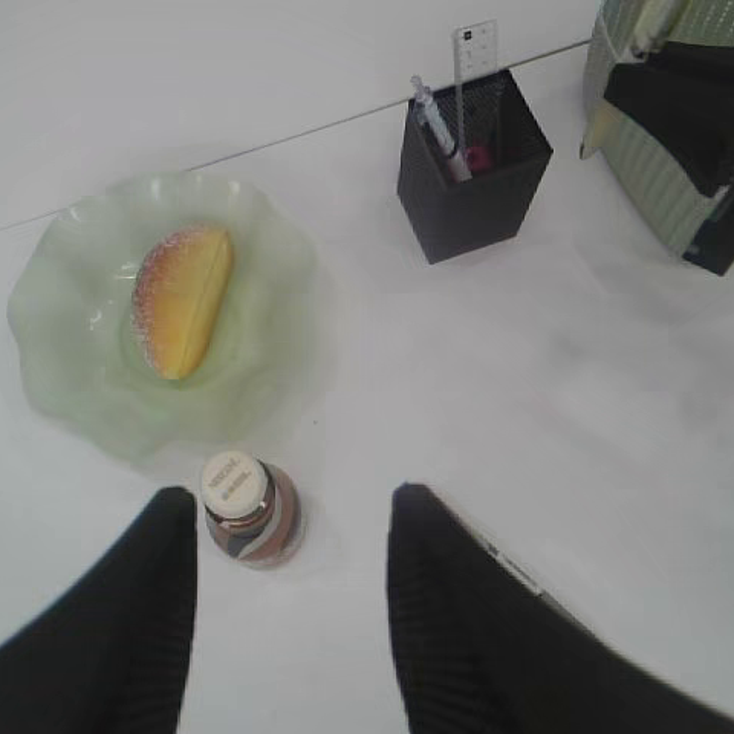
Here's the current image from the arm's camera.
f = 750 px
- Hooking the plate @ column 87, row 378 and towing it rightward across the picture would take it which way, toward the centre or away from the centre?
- toward the centre
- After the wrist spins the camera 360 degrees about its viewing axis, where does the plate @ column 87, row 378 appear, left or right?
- left
